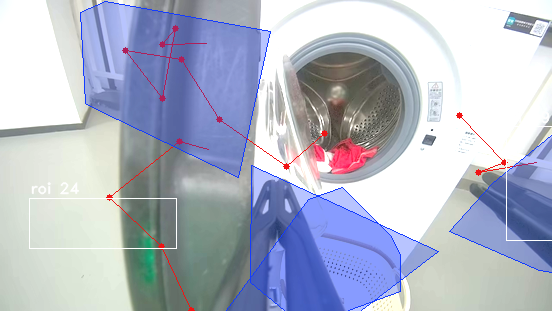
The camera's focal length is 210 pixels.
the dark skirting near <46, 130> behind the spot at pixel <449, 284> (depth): 60.6 centimetres
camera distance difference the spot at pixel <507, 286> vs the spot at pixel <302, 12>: 28.6 centimetres
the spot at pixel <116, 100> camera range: 156.4 centimetres
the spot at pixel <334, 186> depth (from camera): 56.7 centimetres
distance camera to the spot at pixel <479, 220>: 98.6 centimetres
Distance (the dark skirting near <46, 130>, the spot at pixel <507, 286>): 247.8 centimetres
